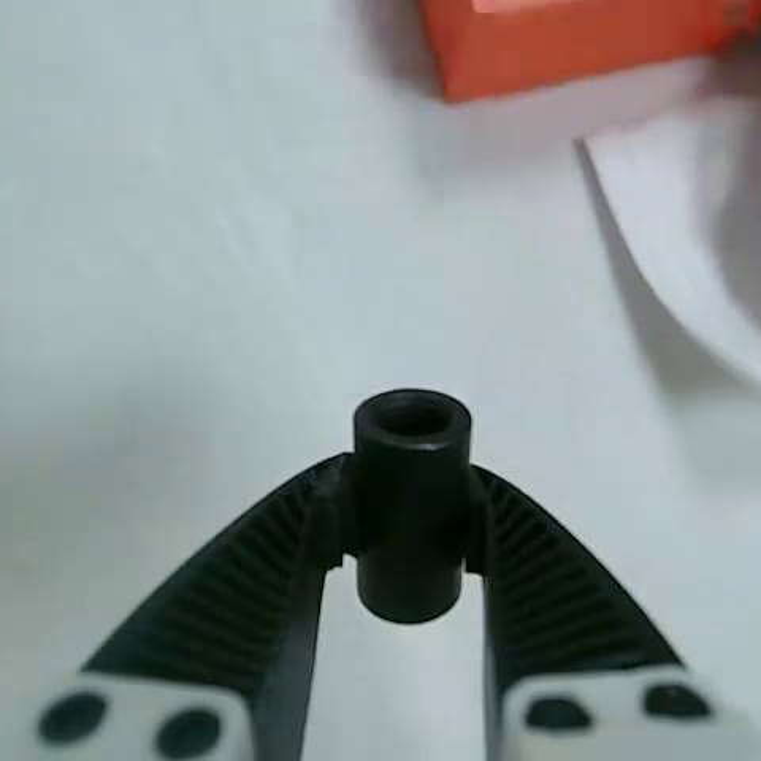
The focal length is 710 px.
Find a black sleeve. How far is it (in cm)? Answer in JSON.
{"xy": [414, 511], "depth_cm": 12.3}
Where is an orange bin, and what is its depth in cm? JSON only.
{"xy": [593, 38], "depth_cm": 20.4}
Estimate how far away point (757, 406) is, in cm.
23.3
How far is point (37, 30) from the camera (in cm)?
21.4
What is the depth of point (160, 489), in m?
0.210
